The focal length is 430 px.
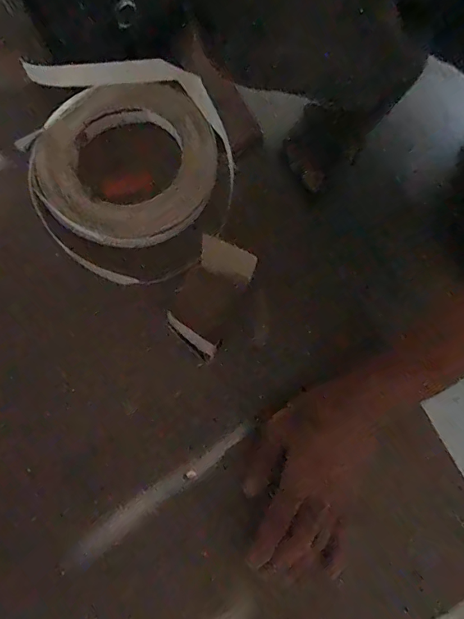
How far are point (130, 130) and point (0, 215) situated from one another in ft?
0.512

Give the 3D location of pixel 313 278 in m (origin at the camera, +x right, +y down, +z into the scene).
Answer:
(0.077, -0.029, 0.404)

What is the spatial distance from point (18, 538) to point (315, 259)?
35.5cm

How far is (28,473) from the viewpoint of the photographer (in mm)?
379

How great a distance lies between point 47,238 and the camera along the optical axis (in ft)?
1.397

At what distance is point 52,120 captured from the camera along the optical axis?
43.9cm

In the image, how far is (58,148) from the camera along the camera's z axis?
17.00 inches

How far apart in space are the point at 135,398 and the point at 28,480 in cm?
11.3

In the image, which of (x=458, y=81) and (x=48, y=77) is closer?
(x=458, y=81)

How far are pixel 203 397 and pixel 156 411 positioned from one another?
4.5 cm

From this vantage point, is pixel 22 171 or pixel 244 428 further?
pixel 22 171

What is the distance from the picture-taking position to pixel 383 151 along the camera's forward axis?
398 mm

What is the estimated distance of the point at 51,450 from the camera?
38.6 centimetres

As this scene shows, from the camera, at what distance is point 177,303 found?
0.411 meters

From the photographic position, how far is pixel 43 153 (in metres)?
0.428

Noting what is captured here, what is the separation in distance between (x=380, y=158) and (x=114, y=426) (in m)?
0.348

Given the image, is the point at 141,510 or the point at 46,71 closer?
the point at 141,510

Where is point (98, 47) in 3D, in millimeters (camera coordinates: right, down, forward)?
(-130, -254, 418)

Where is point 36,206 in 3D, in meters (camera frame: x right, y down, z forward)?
(-0.190, -0.100, 0.418)

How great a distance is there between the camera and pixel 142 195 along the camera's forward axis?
0.427m

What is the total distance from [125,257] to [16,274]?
0.362 feet
